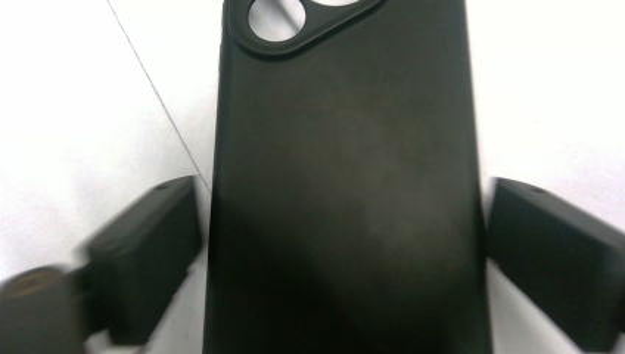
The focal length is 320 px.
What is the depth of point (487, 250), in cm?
8.1
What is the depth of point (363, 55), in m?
0.086
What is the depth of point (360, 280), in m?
0.080
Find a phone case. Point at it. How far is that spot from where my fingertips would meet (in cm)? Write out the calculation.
Where the fingertips would meet: at (337, 195), depth: about 11.2 cm
Phone case: at (345, 251), depth: about 8.0 cm
Forward = object depth - fingertip depth = 8.0 - 11.2 = -3.2 cm
Right of the fingertips: about 0.0 cm
Down from the fingertips: about 1.2 cm
Distance = sqrt(forward^2 + right^2 + down^2) = sqrt((-3.2)^2 + 0.0^2 + 1.2^2) = 3.4 cm
